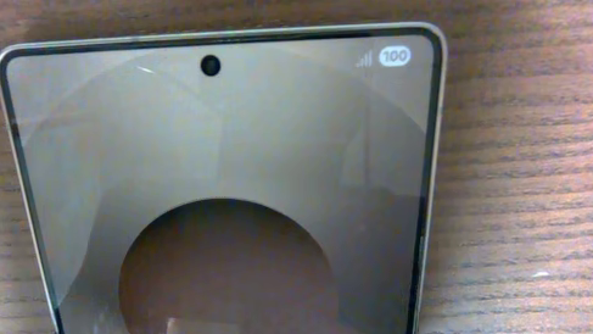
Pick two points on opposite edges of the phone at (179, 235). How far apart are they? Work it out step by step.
Actual size ~ 8.0 cm
Endpoints: (34, 240), (427, 229)
Apparent size = sqrt((427 - 34)**2 + (240 - 229)**2) = 393 px
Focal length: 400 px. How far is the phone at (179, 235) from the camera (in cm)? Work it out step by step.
Distance = focal length * actual size / apparent size = 400 * 8.0 / 393 = 8.1 cm
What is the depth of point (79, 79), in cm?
7.0
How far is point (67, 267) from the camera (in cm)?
8.2
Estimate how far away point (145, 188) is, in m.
0.075
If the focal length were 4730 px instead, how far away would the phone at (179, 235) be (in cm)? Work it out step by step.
Distance = focal length * actual size / apparent size = 4730 * 8.0 / 393 = 96.3 cm
